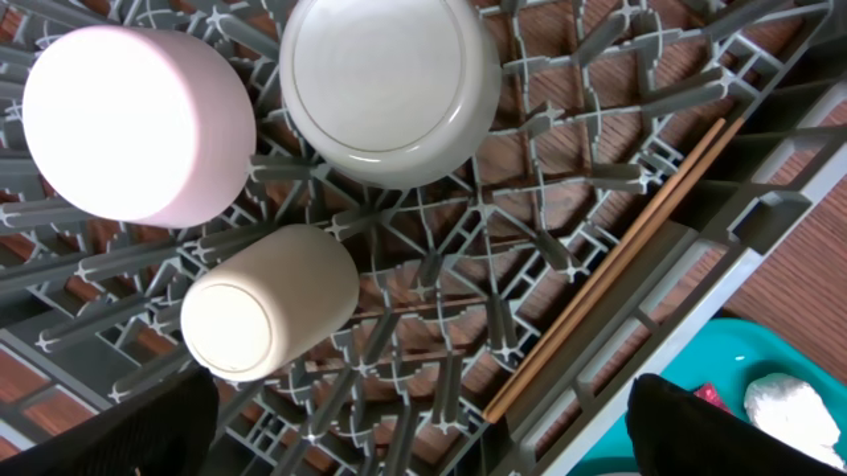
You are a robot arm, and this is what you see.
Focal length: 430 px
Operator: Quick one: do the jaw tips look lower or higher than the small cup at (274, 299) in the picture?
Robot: lower
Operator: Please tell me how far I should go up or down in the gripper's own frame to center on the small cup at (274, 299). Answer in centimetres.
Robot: 4.2 cm down
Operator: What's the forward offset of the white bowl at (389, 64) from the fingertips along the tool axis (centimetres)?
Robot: around 14.3 cm
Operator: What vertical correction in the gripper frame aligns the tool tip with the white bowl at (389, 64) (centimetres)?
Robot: 5.8 cm up
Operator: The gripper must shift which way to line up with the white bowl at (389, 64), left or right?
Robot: left
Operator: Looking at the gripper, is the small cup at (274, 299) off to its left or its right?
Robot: left
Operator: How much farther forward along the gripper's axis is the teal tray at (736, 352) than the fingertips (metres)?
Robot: around 0.159 m
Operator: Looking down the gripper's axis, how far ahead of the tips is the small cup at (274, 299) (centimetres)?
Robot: around 9.8 cm
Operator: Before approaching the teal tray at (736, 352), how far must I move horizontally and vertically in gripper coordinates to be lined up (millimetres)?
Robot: 215 mm right, then 126 mm down
